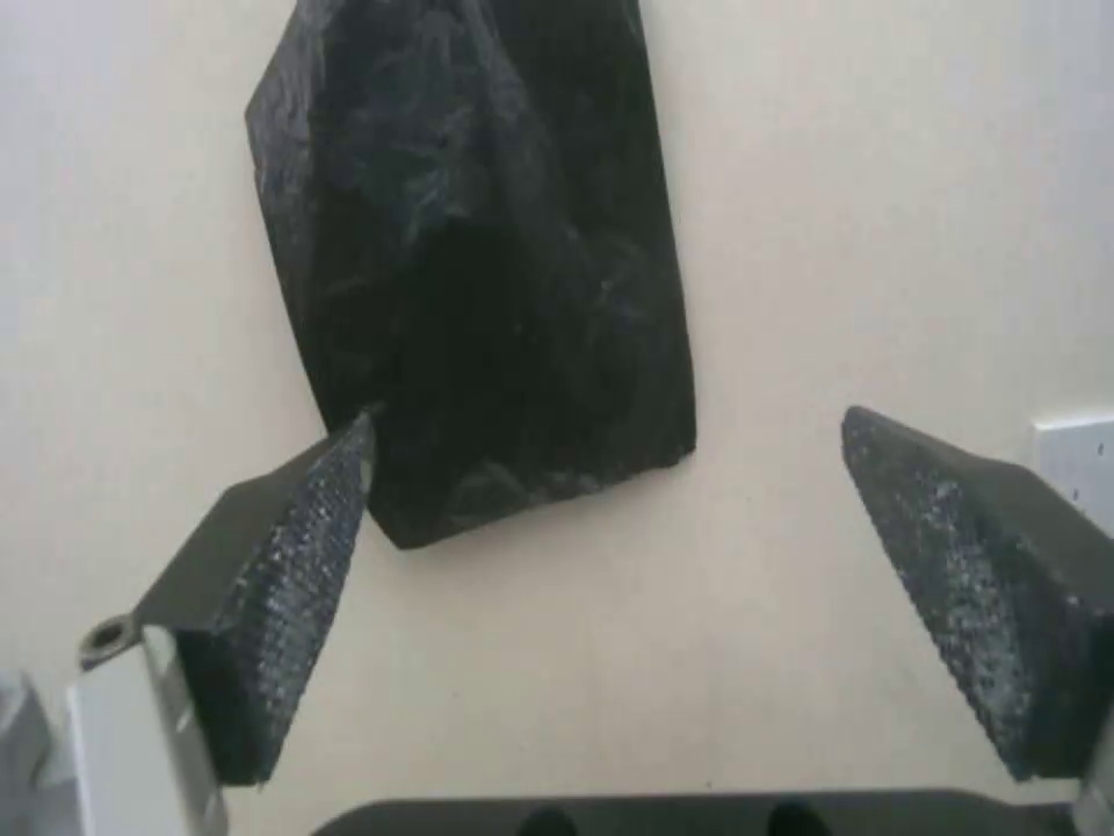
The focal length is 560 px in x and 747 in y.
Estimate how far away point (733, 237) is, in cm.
41.6
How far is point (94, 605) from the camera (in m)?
0.570
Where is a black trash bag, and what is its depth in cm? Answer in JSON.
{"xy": [458, 152], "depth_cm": 38.1}
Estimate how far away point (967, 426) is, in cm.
45.4
